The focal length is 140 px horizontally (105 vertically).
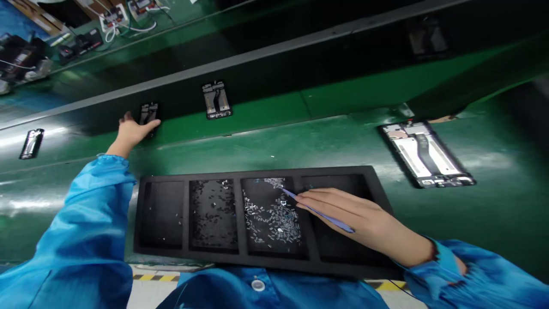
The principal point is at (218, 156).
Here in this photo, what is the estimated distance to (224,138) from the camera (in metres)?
0.358

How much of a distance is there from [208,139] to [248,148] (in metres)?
0.113

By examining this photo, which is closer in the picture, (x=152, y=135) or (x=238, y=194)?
(x=238, y=194)

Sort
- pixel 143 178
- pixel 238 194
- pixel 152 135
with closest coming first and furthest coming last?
pixel 238 194
pixel 143 178
pixel 152 135

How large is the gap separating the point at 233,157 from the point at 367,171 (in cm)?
25.0

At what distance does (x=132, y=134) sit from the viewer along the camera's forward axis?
35.2cm

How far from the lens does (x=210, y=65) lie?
43.7cm

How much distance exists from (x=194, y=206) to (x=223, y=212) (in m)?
0.071

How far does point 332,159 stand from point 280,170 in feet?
0.387

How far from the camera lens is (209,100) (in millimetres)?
406

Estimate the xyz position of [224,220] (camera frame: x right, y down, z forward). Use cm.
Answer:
(1.4, 18.3, 29.5)

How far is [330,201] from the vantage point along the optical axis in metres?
0.196

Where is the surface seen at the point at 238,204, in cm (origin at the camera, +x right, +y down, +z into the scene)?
(4.3, 12.7, 27.7)

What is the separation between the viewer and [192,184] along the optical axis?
335 millimetres

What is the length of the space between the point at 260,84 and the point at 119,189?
0.494 meters

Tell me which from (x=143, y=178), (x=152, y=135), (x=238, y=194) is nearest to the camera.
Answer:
(x=238, y=194)

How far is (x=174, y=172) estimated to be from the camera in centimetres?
36.6

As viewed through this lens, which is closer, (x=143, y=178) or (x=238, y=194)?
(x=238, y=194)

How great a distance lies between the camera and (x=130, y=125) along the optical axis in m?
0.372

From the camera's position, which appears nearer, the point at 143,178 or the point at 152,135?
the point at 143,178

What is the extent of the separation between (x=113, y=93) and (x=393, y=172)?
83.8 centimetres

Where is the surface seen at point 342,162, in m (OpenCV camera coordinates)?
(0.259, 0.015, 0.281)

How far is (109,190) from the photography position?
266 mm
